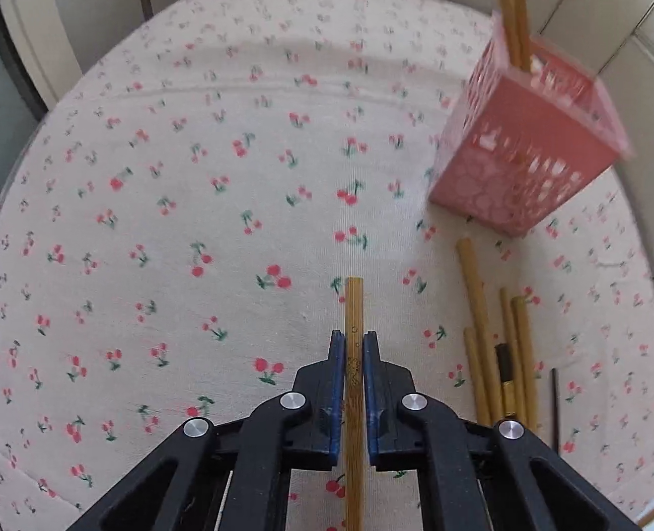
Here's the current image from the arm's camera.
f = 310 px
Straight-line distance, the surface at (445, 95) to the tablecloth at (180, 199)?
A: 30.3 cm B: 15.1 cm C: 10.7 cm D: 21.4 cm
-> D
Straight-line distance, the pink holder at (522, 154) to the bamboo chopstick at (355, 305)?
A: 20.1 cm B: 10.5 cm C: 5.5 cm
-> B
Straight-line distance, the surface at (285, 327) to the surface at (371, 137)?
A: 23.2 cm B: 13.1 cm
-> B
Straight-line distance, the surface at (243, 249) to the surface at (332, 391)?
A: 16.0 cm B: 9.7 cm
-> B
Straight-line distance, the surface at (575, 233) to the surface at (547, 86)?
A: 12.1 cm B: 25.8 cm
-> A
